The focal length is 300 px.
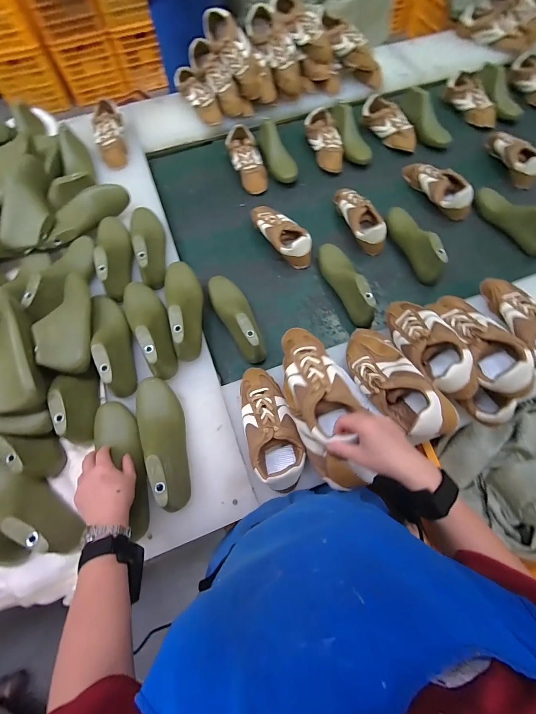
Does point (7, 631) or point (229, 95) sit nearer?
point (229, 95)

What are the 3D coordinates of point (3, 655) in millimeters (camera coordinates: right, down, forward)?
(-1003, 1134, 1124)

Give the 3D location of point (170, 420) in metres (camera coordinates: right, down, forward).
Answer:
(-0.181, 0.118, 0.550)

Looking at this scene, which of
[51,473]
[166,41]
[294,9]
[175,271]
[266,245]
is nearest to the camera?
[51,473]

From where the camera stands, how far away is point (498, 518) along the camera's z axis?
61.0 centimetres

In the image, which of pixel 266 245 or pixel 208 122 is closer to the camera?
pixel 266 245

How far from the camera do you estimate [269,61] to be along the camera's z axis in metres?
0.918

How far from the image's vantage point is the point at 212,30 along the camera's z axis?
902 millimetres

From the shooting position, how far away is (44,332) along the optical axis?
0.537m

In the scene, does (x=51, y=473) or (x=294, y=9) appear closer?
(x=51, y=473)

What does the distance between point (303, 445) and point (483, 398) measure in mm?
387

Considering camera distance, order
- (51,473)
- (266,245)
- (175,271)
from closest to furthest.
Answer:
1. (51,473)
2. (175,271)
3. (266,245)

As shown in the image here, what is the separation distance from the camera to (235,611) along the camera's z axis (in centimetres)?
20.3

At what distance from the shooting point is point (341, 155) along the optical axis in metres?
0.906

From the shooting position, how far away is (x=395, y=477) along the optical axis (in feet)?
1.213

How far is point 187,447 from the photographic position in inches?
22.29

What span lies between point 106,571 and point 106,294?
553 millimetres

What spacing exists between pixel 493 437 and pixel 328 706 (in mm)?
669

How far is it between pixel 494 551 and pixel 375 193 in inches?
36.81

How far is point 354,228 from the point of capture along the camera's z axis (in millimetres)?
795

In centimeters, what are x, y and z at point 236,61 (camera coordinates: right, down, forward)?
(-9.3, -88.3, 88.7)

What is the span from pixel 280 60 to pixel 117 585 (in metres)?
1.323

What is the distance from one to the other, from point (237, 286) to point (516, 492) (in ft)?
2.450
